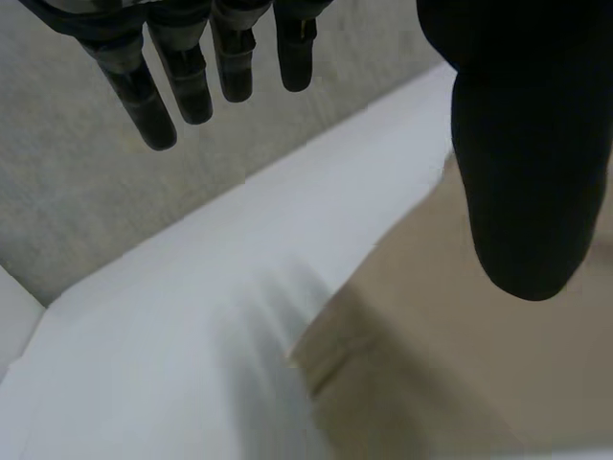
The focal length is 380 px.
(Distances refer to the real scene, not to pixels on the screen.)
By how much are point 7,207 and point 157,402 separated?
18.15 inches

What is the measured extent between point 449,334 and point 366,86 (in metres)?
0.586

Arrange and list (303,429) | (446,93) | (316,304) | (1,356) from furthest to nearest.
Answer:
(446,93), (1,356), (316,304), (303,429)

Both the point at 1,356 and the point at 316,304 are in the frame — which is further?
the point at 1,356

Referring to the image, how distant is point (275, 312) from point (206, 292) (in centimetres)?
10.9

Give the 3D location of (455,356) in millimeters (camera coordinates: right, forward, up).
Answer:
(81, 204, -67)

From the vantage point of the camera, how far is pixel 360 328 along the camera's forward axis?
0.794 feet

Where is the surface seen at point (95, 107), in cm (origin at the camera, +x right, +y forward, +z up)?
(-31.2, 55.0, 18.5)

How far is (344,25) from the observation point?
647mm

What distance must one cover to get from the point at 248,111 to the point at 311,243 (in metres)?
0.362

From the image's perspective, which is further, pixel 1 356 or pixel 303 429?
pixel 1 356

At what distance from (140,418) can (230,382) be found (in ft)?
0.244

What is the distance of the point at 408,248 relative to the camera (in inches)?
11.36

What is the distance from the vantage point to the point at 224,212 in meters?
0.561

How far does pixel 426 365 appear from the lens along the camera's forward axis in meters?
0.205

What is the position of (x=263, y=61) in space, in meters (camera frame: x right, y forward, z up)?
(-0.072, 0.618, 0.283)

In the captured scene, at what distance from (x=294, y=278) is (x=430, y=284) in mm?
118

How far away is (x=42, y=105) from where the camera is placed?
52.6 cm

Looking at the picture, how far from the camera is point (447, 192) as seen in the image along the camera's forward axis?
0.329 meters

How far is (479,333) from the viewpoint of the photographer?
0.210 metres

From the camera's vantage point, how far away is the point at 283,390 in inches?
8.99

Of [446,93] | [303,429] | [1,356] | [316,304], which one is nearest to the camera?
[303,429]
